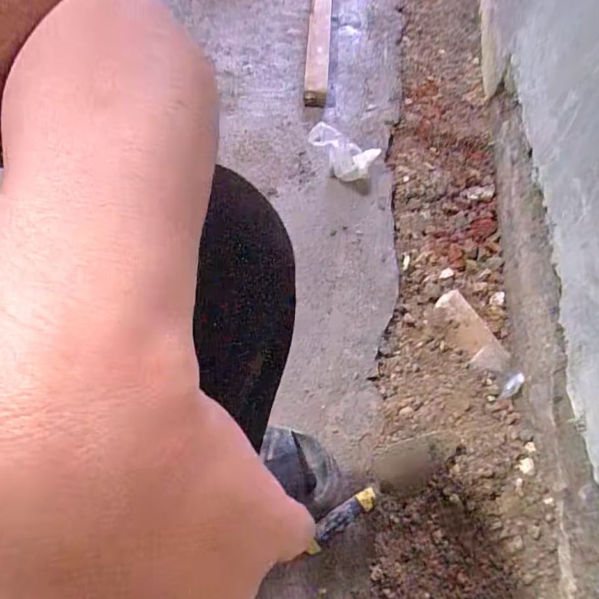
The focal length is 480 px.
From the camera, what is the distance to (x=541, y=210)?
85.1 centimetres

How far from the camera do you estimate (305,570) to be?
648 millimetres

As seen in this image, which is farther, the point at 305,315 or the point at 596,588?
the point at 305,315

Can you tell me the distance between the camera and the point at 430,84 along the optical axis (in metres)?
1.230

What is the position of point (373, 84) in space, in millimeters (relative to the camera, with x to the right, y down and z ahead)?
(190, -550, 1226)

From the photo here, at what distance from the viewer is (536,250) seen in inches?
33.87

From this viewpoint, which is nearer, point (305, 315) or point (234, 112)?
point (305, 315)

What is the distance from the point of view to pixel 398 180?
1.071m

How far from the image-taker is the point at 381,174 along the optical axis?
1.055 meters

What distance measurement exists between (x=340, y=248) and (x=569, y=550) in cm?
61.0

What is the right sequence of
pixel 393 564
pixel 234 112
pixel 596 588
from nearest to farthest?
pixel 596 588
pixel 393 564
pixel 234 112

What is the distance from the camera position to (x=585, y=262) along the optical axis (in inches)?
27.22

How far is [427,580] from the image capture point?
2.154 ft

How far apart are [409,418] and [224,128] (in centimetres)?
76.4

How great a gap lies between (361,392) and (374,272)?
25.0 centimetres

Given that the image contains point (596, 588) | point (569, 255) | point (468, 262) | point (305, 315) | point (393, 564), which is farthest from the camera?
point (468, 262)

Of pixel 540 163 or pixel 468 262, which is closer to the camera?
pixel 540 163

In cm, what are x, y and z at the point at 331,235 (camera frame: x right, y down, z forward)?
(6.5, -13.0, 97.4)

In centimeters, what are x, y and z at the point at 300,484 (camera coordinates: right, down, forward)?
(0.2, 25.8, 66.6)

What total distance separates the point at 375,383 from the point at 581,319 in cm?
32.1

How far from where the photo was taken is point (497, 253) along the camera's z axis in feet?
3.228

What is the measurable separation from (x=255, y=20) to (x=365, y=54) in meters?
0.342

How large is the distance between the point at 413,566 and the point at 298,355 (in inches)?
13.92
